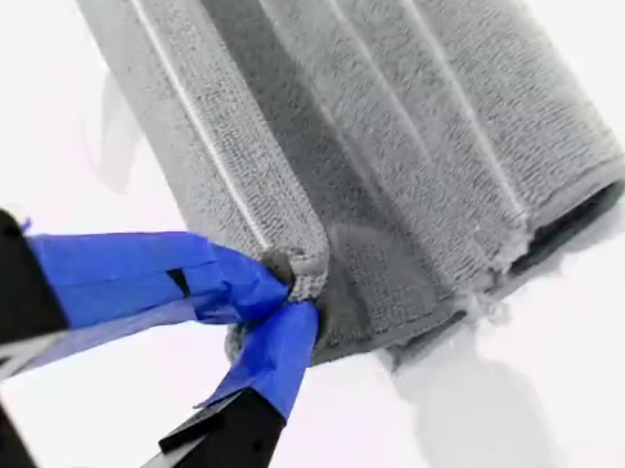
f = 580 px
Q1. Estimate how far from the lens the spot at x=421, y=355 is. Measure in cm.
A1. 18.2cm, roughly.

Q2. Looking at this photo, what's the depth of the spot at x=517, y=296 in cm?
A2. 16.2cm or so.

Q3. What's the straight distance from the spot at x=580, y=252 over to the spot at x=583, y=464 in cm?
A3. roughly 5.8cm

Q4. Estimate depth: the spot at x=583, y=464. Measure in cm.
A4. Maybe 15.2cm.

